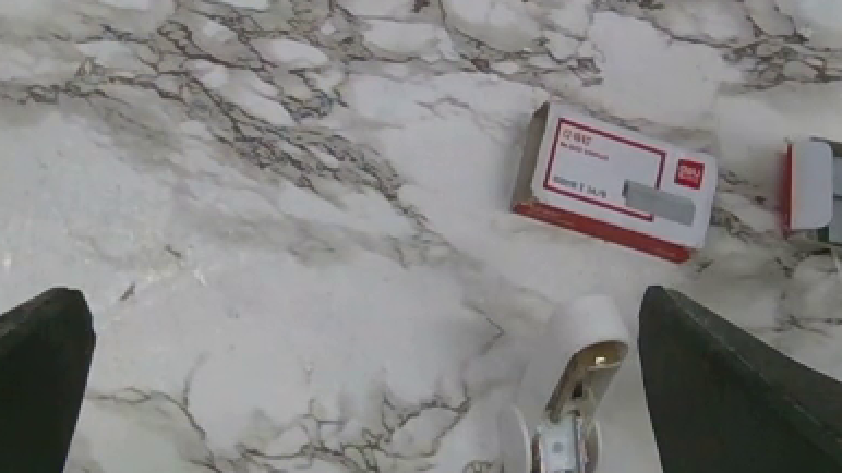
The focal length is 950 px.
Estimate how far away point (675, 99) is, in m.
0.36
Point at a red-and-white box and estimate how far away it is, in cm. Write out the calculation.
Position in the image: (614, 184)
Edge pixels: (525, 154), (710, 213)
Apparent span = √((710 - 525)² + (213 - 154)²) = 194 px
True span ≈ 7.1 cm
Depth = focal length × true span / apparent span = 950 × 7.1 / 194 = 34.8 cm
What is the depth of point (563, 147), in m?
0.33
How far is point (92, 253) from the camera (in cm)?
31.0
